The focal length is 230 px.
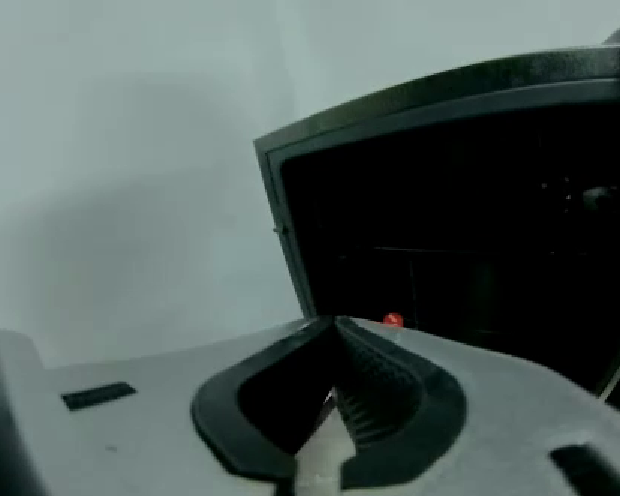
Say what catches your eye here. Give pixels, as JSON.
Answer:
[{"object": "black fridge", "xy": [482, 234]}]

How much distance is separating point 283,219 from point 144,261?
37.4cm

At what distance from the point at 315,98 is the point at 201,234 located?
441mm

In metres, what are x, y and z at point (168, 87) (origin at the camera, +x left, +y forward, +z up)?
(0.343, 0.406, 0.355)

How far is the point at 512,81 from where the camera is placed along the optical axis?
0.087 meters

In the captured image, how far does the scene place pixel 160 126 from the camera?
41.7 cm

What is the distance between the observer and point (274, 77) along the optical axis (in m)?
0.514

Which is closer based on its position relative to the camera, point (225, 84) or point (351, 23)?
point (351, 23)

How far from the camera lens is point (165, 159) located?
43.9 cm

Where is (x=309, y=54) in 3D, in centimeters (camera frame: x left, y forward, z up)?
(1.3, 45.1, 48.8)

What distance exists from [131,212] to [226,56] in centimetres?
47.7

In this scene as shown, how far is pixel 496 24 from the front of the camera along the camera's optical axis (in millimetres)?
202

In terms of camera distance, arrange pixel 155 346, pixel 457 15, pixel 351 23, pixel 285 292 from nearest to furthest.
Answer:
pixel 457 15 → pixel 351 23 → pixel 155 346 → pixel 285 292

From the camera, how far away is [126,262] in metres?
0.415

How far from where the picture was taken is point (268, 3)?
42.0cm

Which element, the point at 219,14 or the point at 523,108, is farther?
the point at 219,14

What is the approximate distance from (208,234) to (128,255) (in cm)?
18.6

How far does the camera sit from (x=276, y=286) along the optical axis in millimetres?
686
